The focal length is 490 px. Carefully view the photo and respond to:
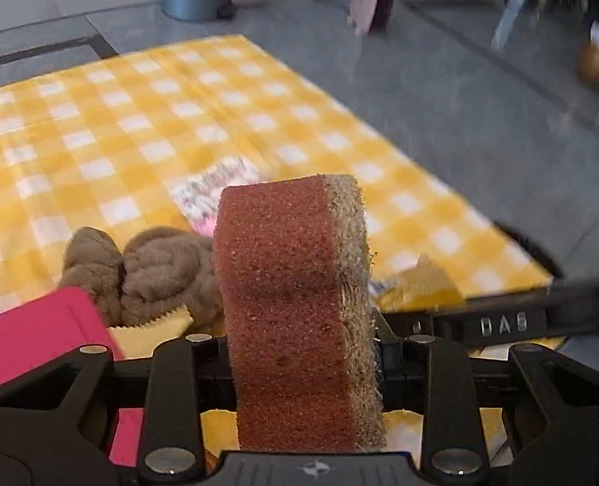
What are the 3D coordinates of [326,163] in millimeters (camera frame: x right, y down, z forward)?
(26, -79, 480)

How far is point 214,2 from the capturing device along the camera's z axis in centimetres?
155.8

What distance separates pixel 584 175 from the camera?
146.7 centimetres

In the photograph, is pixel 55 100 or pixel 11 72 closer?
pixel 55 100

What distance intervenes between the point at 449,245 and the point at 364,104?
1.062 meters

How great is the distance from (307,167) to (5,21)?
141.9 centimetres

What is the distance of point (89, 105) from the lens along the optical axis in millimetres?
465

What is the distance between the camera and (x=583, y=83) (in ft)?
7.194

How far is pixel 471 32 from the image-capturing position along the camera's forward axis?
7.309ft

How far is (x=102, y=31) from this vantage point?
139.7 cm

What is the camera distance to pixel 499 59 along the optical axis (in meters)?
2.043

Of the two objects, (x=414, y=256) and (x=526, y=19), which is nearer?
(x=414, y=256)

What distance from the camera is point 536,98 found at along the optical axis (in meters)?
1.825

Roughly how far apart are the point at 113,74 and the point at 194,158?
184mm

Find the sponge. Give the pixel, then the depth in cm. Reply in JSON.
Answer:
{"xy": [294, 316], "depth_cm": 9.8}

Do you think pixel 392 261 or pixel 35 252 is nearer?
pixel 35 252

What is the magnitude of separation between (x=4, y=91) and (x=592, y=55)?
2547 millimetres

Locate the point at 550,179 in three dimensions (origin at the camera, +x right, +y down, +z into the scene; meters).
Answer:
(0.784, -0.190, 1.380)
